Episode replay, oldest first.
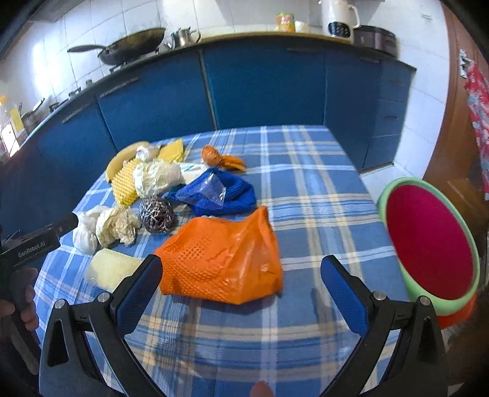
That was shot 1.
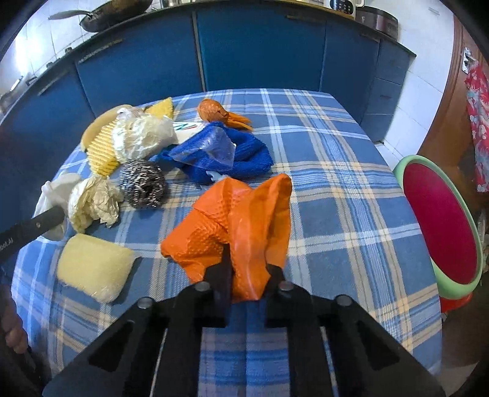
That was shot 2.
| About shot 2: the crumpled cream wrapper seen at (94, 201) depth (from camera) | 0.14 m |
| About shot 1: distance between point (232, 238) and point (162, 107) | 0.58 m |
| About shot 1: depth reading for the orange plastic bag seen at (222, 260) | 0.13 m |
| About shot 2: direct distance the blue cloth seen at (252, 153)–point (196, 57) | 0.48 m |
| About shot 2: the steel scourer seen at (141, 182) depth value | 0.14 m |
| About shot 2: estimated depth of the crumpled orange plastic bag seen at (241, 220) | 0.10 m |
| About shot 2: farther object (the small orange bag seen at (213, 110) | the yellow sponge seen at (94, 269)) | the small orange bag |
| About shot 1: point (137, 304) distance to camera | 0.07 m |
